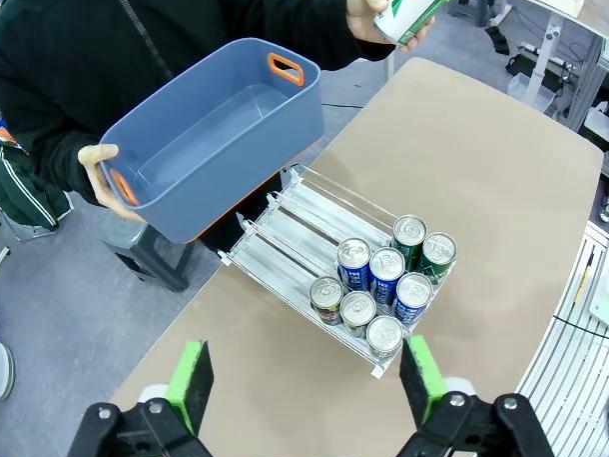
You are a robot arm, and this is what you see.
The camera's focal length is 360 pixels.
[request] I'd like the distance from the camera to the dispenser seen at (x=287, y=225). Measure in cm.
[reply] about 72.2 centimetres
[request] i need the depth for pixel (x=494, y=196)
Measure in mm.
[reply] about 676 millimetres
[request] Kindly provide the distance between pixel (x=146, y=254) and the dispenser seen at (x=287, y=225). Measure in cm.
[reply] about 94.9 centimetres
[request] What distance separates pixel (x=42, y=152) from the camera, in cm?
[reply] about 53.4 centimetres
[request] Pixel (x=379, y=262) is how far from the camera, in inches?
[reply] about 20.1 inches
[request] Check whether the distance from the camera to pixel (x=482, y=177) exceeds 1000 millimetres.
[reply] no
